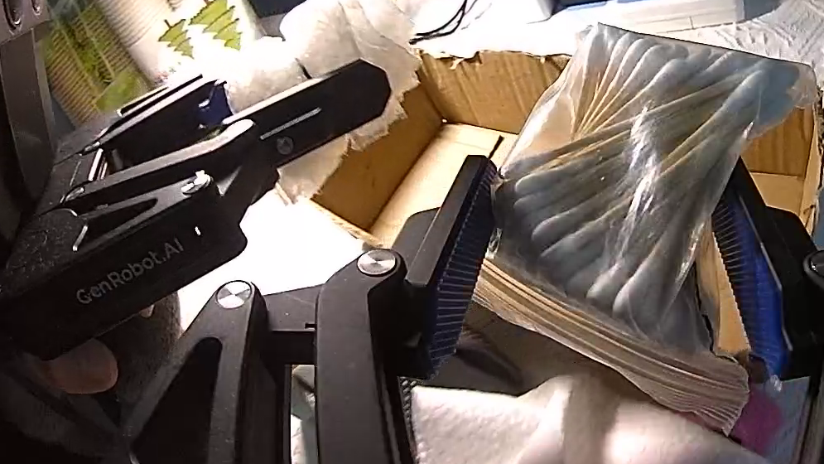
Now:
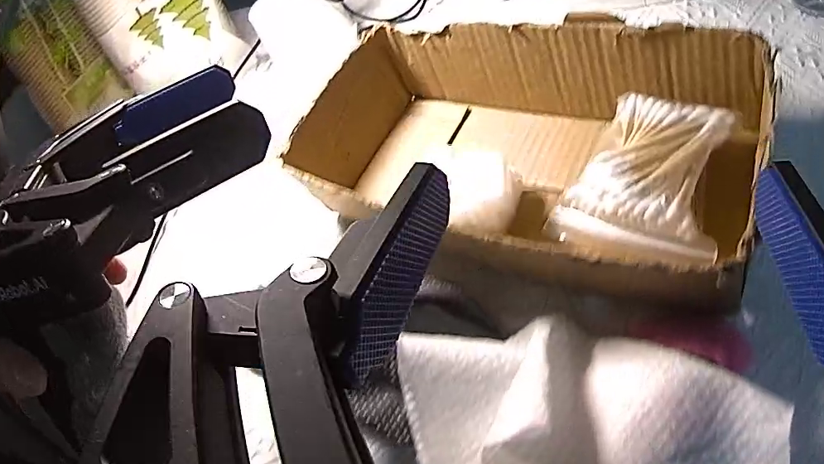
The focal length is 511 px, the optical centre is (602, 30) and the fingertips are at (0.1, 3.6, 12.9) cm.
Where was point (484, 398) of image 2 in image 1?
[497, 455]
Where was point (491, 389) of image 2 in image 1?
[506, 447]
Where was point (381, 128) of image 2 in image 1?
[411, 151]
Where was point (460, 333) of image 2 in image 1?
[478, 388]
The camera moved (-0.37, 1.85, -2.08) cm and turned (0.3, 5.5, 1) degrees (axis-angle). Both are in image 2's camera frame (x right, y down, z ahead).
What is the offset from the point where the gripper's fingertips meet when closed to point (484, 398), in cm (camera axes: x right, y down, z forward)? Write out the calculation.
Match in image 1: (497, 455)
Lens distortion: too large to triangulate
Estimated depth ≈ 14.9 cm
Right of the camera ≈ -4.4 cm
Down from the camera ≈ 13.6 cm
From the fingertips = (right, down, depth) - fingertips = (-4.4, 13.6, 14.9) - (0.1, 3.6, 12.9) = (-4.5, 10.0, 2.0) cm
Would the fingertips close on that exact spot? no
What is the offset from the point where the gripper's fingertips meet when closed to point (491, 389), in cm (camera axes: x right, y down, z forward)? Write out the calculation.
Match in image 1: (506, 447)
Lens distortion: too large to triangulate
Estimated depth ≈ 15.3 cm
Right of the camera ≈ -4.1 cm
Down from the camera ≈ 13.4 cm
From the fingertips = (right, down, depth) - fingertips = (-4.1, 13.4, 15.3) - (0.1, 3.6, 12.9) = (-4.2, 9.8, 2.4) cm
Would the fingertips close on that exact spot? no
